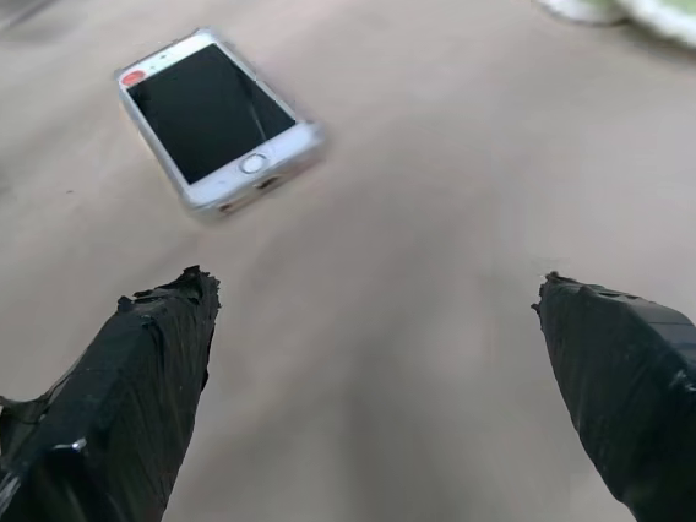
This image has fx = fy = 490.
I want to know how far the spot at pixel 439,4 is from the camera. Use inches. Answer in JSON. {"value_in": 9.4}
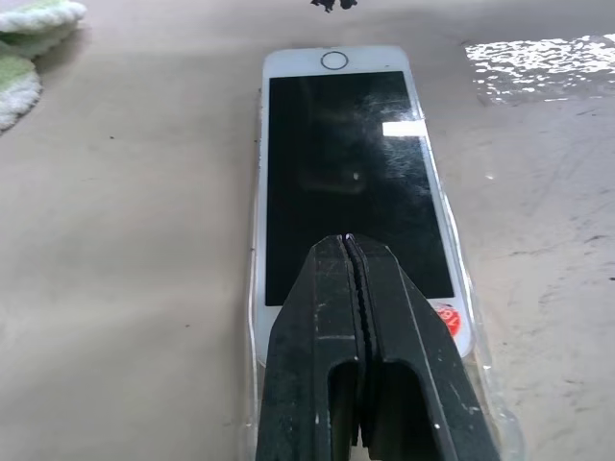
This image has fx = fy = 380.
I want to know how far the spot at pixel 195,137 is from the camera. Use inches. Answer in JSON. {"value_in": 5.9}
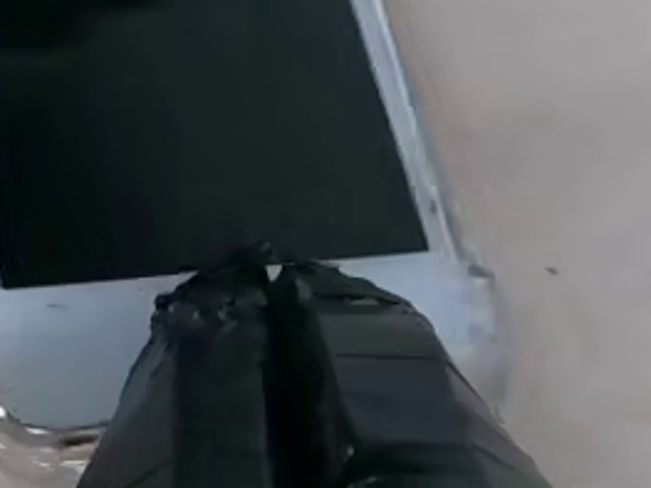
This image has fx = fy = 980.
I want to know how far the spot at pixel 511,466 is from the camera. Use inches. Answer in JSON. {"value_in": 2.7}
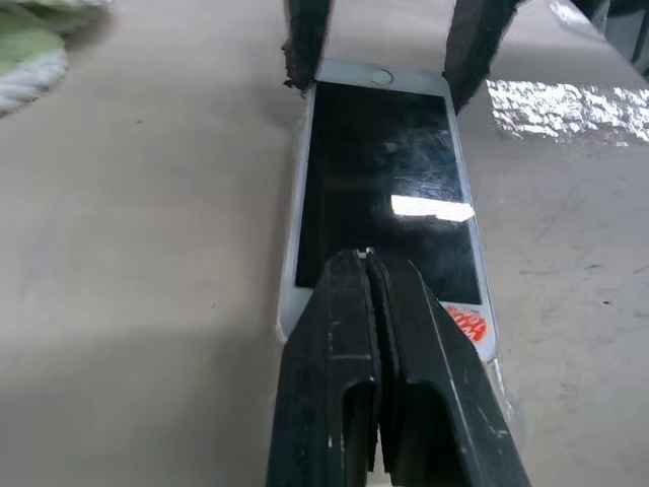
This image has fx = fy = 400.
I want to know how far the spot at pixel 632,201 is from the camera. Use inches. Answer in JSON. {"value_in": 5.9}
